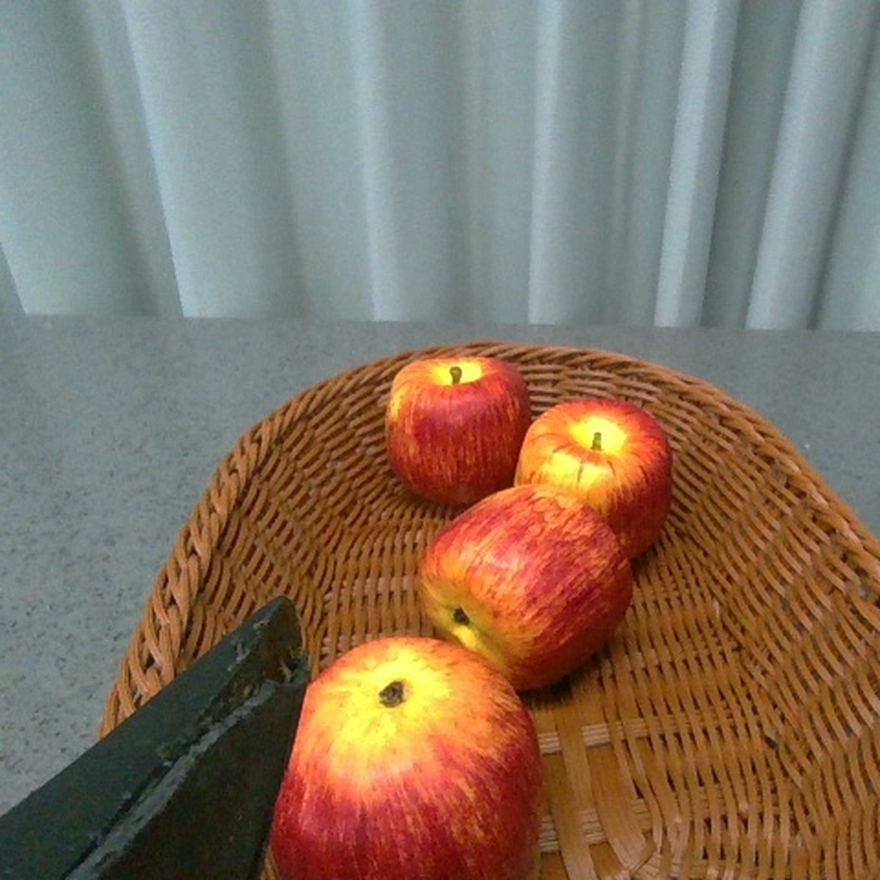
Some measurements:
the apple at (525, 578) from gripper fingertips	13.3 centimetres
the wicker basket at (737, 737) position wrt fingertips	6.3 centimetres right, then 14.1 centimetres down, then 9.0 centimetres forward
